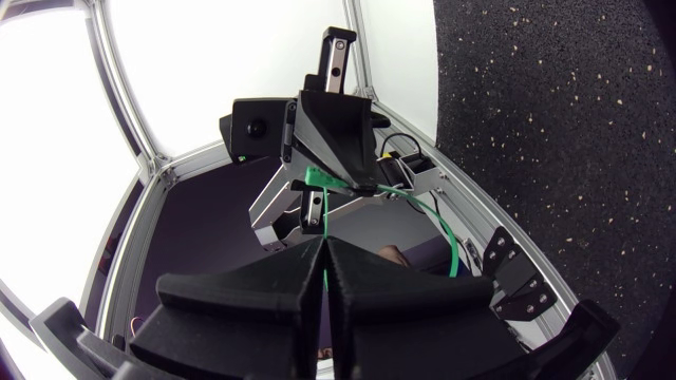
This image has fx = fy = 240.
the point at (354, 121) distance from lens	152 mm.
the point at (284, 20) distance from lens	582 mm.
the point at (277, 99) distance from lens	179 mm.
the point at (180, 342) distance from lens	29 mm.
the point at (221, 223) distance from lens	1670 mm.
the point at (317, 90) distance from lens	163 mm.
